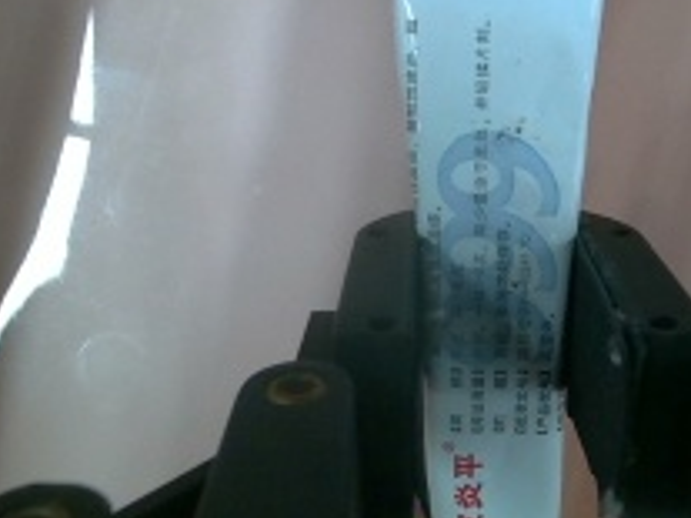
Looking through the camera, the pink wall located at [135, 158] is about 18.7cm away.
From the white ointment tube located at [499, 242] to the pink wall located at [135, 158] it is 12.1cm.
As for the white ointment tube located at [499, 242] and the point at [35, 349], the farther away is the point at [35, 349].
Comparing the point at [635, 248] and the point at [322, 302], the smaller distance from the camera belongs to the point at [635, 248].
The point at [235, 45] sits 18.7cm from the camera.
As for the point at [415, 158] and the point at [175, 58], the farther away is the point at [175, 58].
